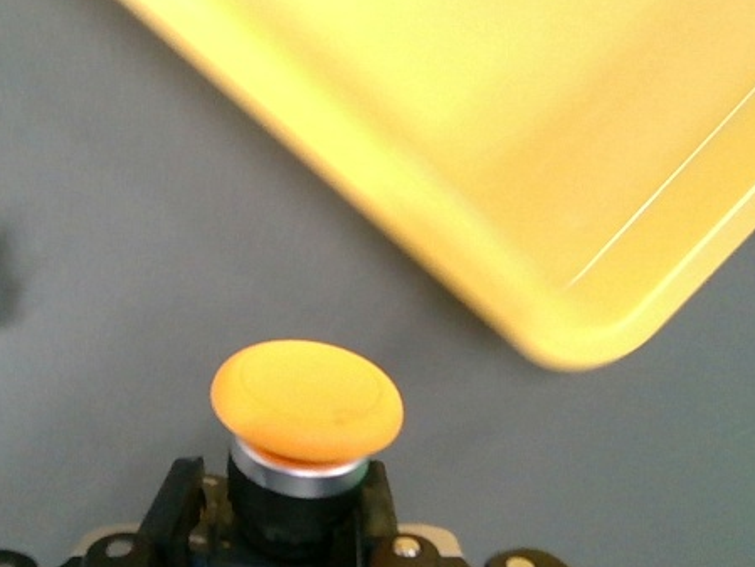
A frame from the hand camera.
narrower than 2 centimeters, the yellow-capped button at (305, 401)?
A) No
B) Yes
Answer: A
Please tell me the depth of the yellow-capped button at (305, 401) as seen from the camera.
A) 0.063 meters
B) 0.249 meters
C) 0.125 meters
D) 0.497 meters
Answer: C
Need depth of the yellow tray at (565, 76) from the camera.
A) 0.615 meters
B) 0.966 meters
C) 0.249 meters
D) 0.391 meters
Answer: C
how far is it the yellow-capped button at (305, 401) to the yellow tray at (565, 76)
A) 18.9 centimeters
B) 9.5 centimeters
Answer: A
